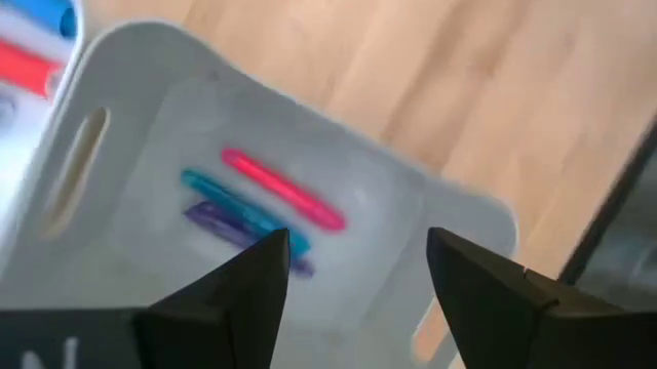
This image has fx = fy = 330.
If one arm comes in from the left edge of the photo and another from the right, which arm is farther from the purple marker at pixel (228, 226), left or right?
Right.

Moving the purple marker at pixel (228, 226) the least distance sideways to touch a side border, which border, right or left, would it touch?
Left.

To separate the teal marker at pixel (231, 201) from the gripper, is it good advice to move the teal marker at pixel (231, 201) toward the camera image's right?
No.

